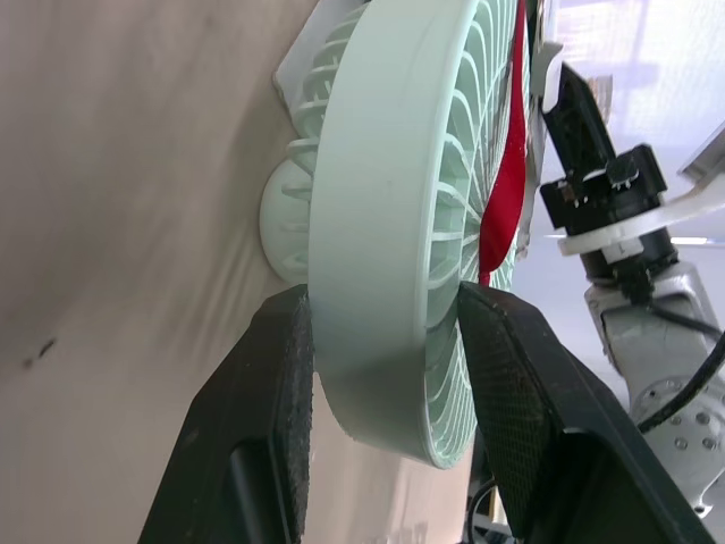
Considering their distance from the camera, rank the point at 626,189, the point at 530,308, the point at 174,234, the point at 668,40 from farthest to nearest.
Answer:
the point at 668,40, the point at 626,189, the point at 174,234, the point at 530,308

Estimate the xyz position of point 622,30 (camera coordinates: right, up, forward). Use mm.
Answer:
(497, 463, 843)

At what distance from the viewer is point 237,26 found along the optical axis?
0.156 metres

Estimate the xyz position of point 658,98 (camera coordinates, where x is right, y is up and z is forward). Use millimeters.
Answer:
(633, 371, 941)

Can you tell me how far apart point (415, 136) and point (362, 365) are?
4.4 cm

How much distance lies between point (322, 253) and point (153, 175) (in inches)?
3.03

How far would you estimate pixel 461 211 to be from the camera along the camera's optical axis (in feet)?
0.320

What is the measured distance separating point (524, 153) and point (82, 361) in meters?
0.144

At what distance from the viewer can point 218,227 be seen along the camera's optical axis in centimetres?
15.8

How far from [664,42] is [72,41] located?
1056 mm

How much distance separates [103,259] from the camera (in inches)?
4.69

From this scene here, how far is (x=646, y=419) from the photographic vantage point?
246mm

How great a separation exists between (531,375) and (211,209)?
0.125m

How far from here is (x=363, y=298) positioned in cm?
8.2

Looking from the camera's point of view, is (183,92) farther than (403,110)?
Yes

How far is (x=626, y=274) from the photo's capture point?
24.6 cm

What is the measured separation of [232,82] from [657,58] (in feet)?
3.337

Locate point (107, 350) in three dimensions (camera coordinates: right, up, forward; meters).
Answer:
(-0.071, -0.022, 0.123)

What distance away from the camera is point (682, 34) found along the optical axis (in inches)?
32.51

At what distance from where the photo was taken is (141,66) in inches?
4.84

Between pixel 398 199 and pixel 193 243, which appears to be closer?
pixel 398 199

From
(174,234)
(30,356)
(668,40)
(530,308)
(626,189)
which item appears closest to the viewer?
(530,308)

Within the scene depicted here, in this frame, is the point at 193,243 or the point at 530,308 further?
the point at 193,243
